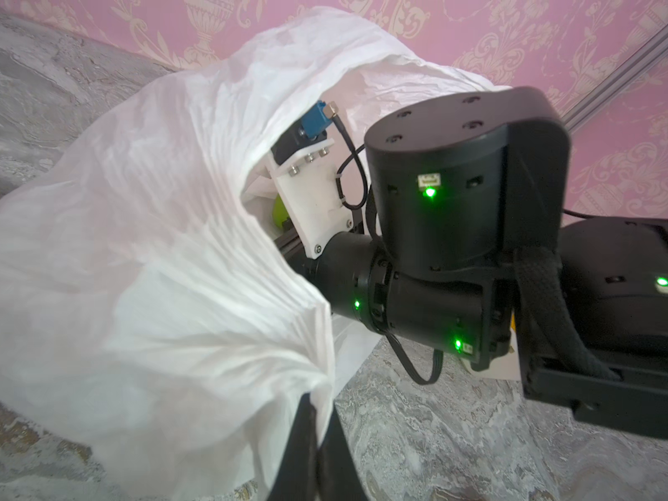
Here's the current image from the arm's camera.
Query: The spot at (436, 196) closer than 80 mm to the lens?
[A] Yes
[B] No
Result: [B]
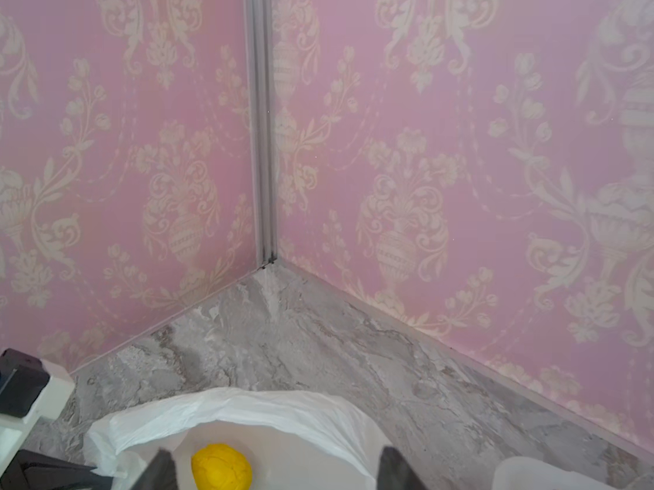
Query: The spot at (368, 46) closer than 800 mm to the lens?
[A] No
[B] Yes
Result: [B]
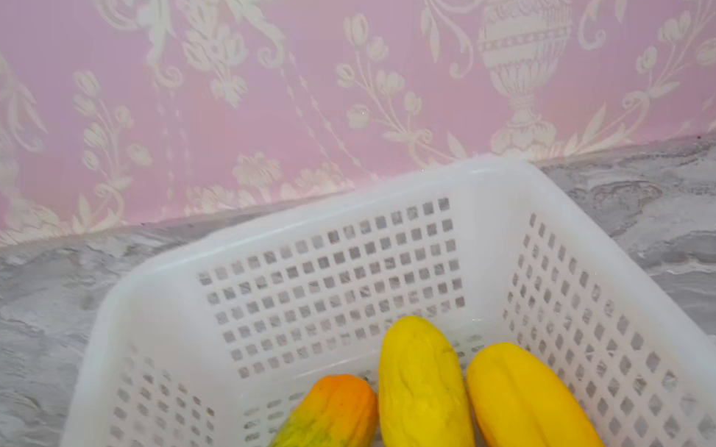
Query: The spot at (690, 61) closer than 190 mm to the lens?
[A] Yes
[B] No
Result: [B]
